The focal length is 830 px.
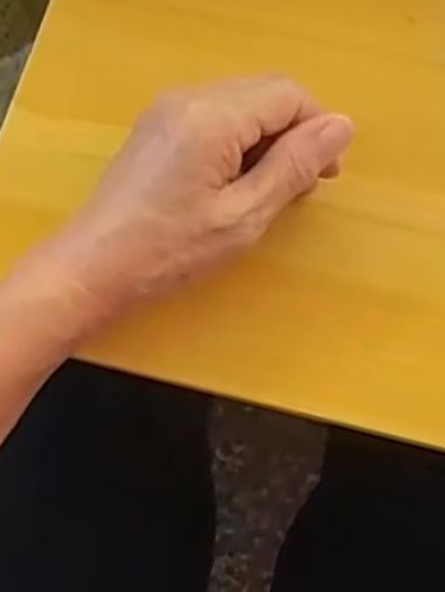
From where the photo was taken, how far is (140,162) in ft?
1.08

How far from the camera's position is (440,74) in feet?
1.31

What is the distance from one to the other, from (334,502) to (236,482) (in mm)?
354

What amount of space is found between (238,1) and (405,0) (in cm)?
8.4

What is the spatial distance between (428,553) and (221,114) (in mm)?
306

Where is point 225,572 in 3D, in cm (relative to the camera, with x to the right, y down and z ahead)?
(0.4, 27.4, 84.5)

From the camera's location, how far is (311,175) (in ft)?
1.11

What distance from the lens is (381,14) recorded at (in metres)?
0.41

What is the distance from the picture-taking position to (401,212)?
0.38 m

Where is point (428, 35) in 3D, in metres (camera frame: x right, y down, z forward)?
(0.103, -0.131, 0.406)

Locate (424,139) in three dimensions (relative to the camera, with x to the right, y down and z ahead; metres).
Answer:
(0.097, -0.075, 0.394)

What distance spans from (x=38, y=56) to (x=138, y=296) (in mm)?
149

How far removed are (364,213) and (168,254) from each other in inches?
4.20

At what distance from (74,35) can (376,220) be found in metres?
0.17

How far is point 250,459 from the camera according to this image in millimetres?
866

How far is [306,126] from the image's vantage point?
0.34m

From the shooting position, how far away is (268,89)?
1.082 ft

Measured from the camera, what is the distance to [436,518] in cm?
49.8
